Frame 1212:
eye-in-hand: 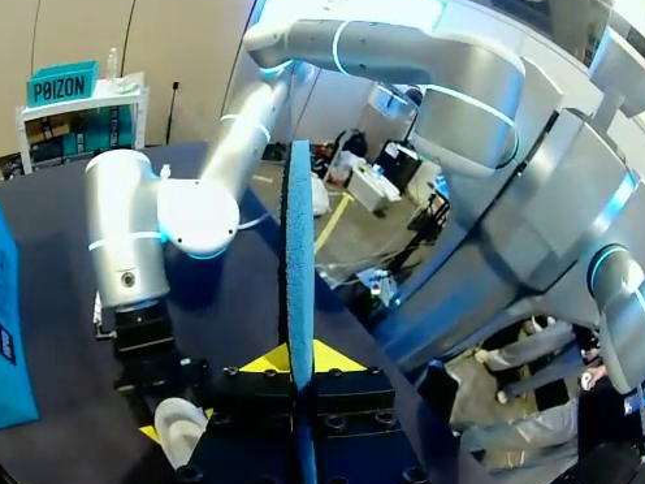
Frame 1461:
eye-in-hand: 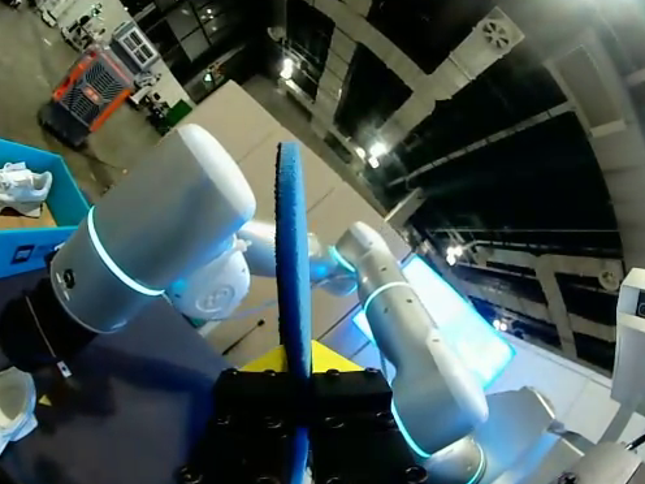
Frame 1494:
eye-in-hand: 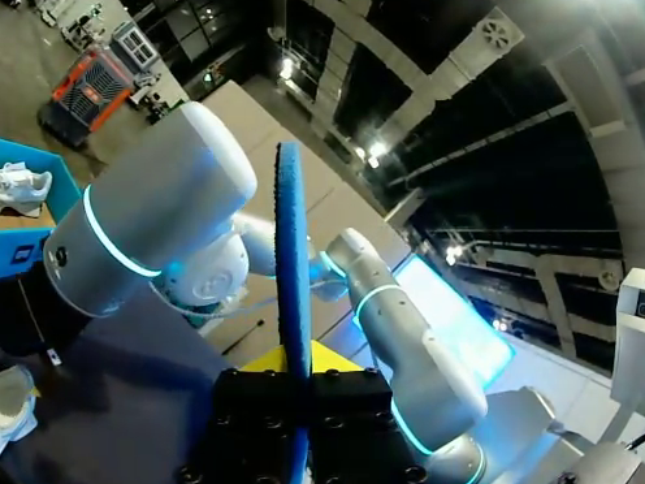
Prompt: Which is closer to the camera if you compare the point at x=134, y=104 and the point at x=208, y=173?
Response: point at x=208, y=173

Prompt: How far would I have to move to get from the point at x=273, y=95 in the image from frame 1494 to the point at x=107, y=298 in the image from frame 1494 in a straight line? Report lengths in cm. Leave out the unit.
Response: 915.6

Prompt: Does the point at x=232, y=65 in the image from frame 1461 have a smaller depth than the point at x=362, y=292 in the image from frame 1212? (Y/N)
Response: N

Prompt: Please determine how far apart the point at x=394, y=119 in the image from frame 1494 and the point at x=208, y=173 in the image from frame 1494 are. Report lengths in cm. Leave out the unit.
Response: 700.4

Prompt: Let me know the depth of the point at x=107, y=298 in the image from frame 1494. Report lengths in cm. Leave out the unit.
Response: 16.2

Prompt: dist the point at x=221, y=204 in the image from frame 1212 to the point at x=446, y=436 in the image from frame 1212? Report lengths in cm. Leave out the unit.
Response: 62.5

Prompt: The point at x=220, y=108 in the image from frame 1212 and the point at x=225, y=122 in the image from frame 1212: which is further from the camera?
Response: point at x=220, y=108 in the image from frame 1212

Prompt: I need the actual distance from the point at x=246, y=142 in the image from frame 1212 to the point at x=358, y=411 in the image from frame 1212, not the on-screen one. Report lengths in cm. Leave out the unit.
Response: 43.3

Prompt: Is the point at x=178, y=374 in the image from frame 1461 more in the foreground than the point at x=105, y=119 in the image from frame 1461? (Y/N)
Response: Y

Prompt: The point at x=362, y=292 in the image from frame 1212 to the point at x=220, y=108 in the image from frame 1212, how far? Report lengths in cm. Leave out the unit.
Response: 166.0

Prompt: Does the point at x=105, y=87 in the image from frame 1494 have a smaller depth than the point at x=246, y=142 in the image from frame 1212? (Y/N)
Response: N

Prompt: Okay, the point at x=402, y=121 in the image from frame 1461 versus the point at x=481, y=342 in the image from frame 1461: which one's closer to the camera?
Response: point at x=481, y=342 in the image from frame 1461

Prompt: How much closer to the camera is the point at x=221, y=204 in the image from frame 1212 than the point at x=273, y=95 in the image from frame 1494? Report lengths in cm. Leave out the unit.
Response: 754.3

